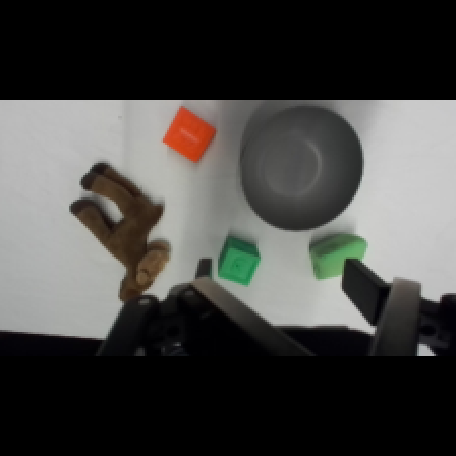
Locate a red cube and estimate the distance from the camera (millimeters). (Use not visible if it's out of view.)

(190, 133), 344 mm

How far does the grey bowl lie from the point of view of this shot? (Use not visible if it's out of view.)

404 mm

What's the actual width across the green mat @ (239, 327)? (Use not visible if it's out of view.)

not visible

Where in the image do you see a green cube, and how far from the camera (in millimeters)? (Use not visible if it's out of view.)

(239, 259), 405 mm

